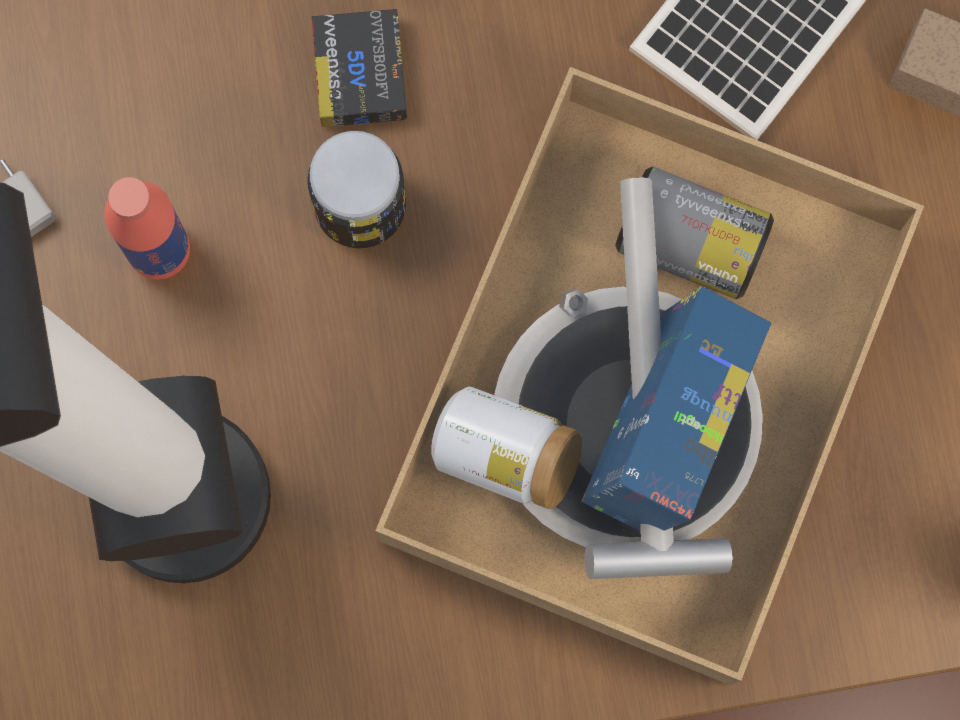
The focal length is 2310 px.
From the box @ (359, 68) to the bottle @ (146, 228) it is 0.25 m.
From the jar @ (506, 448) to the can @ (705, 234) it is 0.23 m.
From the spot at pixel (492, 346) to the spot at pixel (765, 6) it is 0.36 m.
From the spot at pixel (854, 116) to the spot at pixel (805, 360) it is 0.21 m.
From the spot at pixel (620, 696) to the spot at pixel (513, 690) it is 0.08 m.
